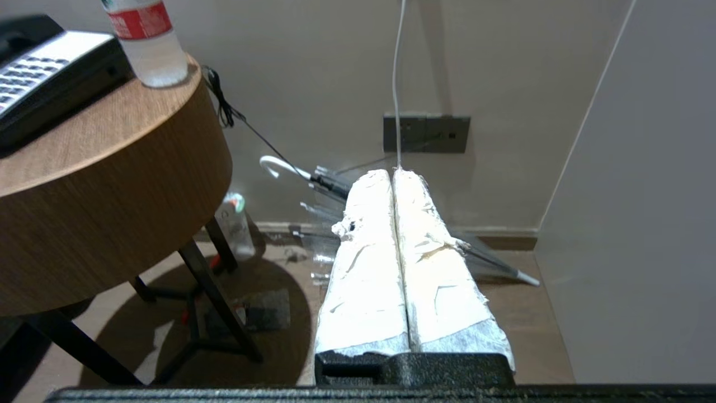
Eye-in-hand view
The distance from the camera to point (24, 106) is 37.7 cm.
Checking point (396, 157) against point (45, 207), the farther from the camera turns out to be point (396, 157).
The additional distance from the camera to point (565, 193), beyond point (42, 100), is 39.1 cm.
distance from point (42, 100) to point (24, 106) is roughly 1.9 cm
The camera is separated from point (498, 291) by 88.6 cm.
